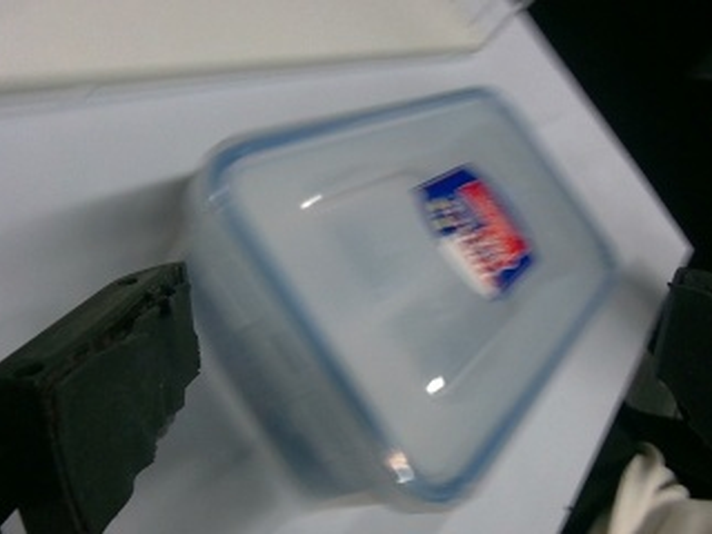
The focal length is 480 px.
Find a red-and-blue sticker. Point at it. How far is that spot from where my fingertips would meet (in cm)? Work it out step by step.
Where the fingertips would meet: pixel (421, 299), depth ≈ 11.4 cm
Red-and-blue sticker: pixel (483, 241), depth ≈ 18.8 cm
Forward = object depth - fingertip depth = 18.8 - 11.4 = 7.4 cm
Right of the fingertips ≈ 3.0 cm
Down from the fingertips ≈ -1.8 cm
Total distance = sqrt(forward^2 + right^2 + down^2) = sqrt(7.4^2 + 3.0^2 + (-1.8)^2) = 8.2 cm
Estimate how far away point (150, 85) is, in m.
0.210
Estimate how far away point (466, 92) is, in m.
0.238
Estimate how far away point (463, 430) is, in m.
0.143
